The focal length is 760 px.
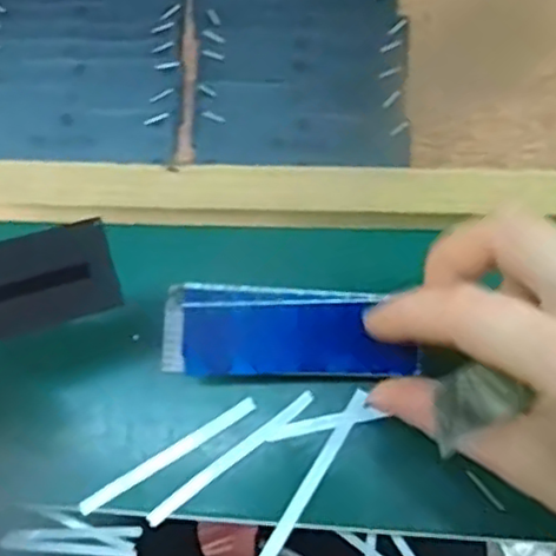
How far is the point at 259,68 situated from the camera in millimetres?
336

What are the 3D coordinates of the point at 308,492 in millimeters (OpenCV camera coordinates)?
(11, 83, 297)

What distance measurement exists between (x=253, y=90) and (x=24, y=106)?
0.331 ft

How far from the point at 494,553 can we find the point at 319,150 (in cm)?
82.3

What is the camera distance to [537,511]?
29.7 centimetres

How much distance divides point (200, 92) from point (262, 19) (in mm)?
46

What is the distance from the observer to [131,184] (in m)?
0.31

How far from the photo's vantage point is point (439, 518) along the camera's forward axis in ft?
0.98

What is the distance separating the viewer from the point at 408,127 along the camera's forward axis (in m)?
0.33

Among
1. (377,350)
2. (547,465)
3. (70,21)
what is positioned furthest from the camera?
(70,21)

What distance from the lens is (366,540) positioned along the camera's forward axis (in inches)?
18.86

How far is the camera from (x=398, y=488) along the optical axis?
0.987 ft

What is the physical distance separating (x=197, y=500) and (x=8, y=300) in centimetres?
11.2

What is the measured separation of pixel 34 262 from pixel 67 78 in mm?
130

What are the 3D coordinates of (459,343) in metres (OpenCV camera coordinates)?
(0.054, 0.019, 0.226)

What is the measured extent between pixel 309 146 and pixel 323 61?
42 millimetres

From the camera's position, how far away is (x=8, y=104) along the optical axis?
13.01 inches

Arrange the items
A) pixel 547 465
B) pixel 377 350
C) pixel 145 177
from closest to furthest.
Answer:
pixel 547 465 → pixel 377 350 → pixel 145 177

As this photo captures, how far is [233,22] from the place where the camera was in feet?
1.12

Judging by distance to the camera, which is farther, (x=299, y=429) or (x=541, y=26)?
(x=541, y=26)

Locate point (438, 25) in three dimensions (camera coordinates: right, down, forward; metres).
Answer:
(0.073, -0.115, 0.345)

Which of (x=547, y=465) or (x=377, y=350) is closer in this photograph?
(x=547, y=465)

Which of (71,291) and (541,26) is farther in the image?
(541,26)
